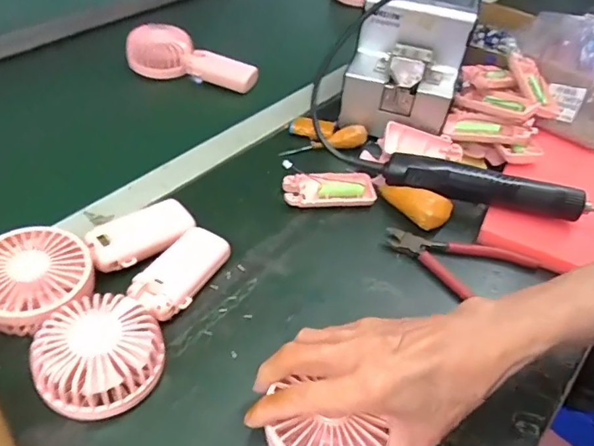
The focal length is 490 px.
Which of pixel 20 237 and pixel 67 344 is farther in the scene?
pixel 20 237

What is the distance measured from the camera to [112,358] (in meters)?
0.338

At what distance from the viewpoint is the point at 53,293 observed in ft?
1.227

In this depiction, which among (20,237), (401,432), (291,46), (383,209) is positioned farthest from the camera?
(291,46)

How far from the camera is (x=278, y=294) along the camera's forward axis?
44.2 centimetres

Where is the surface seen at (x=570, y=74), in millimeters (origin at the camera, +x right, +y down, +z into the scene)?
(344, -187, 621)

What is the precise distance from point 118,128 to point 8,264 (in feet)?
1.375

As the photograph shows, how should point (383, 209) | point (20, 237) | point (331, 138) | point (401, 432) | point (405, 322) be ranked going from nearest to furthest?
point (401, 432)
point (405, 322)
point (20, 237)
point (383, 209)
point (331, 138)

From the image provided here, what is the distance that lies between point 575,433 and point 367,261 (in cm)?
37.2

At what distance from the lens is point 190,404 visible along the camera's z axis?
0.377 metres

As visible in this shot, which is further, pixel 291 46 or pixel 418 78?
pixel 291 46

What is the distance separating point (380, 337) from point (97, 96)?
2.037ft

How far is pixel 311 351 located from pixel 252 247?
0.187 metres

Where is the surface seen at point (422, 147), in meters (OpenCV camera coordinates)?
(0.145, -0.087, 0.565)

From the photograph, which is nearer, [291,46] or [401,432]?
[401,432]

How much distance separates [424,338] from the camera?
0.981 ft

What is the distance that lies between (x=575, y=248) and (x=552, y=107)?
177 millimetres

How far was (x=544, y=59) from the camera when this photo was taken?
60.9 cm

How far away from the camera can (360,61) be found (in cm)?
57.7

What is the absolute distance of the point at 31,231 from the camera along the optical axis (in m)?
0.410

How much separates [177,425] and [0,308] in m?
0.157

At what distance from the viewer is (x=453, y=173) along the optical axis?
510 mm

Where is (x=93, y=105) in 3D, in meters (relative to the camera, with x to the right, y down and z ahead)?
(-0.307, -0.177, 0.740)
